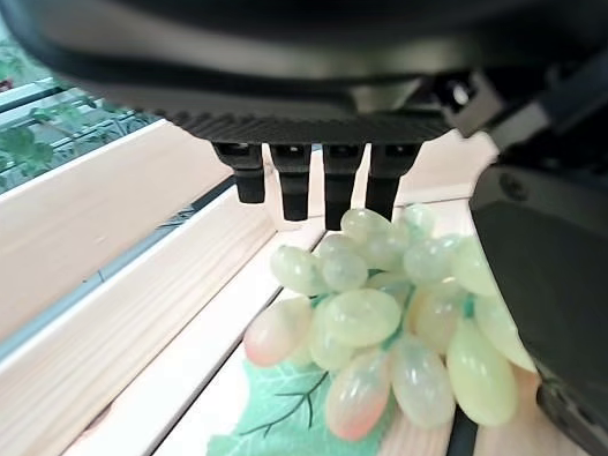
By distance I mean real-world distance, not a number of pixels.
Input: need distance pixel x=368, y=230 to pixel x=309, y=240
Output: 15.1 centimeters
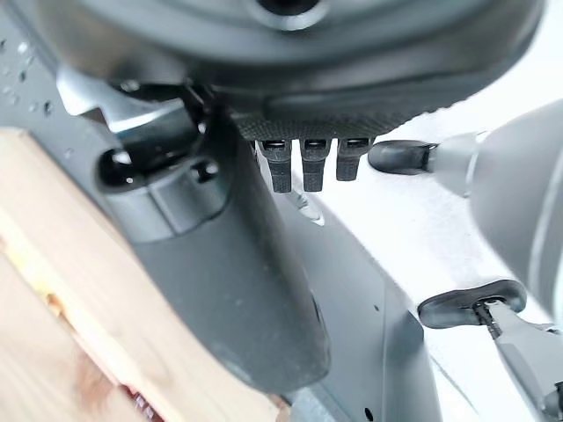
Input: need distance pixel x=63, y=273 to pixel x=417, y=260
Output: 63.4 centimeters
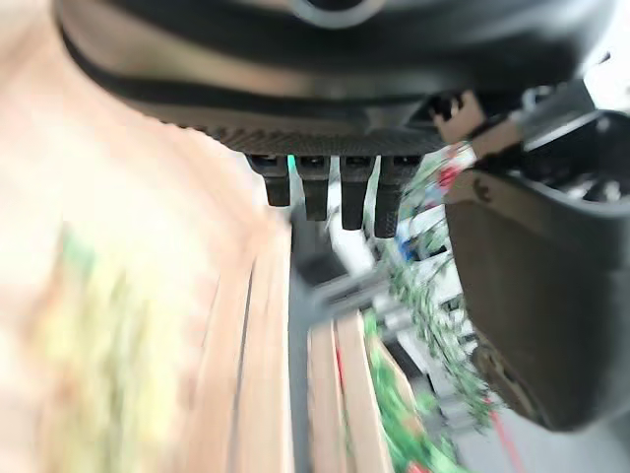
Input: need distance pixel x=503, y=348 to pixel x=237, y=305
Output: 37.0 centimeters
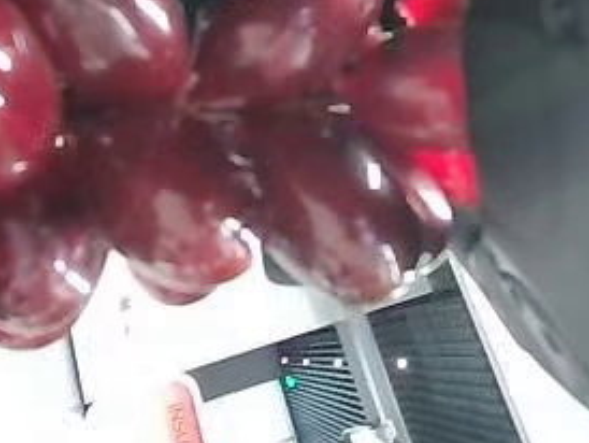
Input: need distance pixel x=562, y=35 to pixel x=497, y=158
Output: 1.7 centimeters
